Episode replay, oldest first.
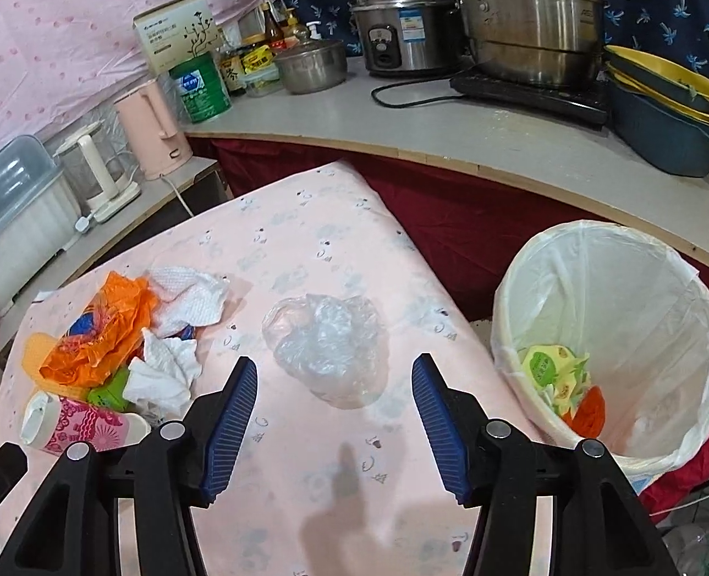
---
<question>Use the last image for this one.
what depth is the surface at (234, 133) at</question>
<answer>63.8cm.</answer>
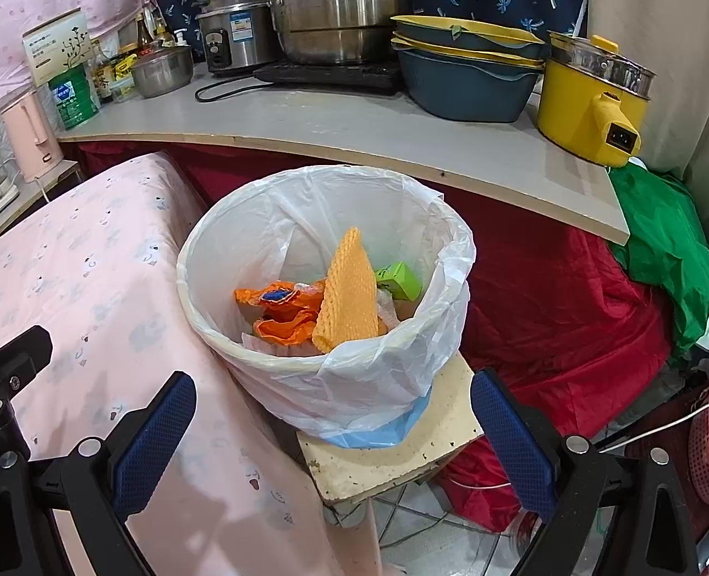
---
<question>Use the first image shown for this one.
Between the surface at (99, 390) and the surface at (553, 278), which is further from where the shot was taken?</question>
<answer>The surface at (553, 278).</answer>
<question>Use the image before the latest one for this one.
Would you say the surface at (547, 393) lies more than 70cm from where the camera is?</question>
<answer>Nope.</answer>
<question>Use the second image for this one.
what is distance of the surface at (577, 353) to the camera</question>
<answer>49.5cm.</answer>
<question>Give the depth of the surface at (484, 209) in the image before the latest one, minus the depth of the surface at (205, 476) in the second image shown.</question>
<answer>36.0cm.</answer>
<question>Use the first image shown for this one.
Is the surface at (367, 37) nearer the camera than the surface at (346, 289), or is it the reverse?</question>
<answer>The surface at (346, 289).</answer>
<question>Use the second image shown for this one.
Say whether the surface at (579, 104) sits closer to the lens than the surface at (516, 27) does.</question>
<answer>Yep.</answer>
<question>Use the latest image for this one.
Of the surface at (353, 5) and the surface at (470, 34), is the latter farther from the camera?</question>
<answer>Nope.</answer>
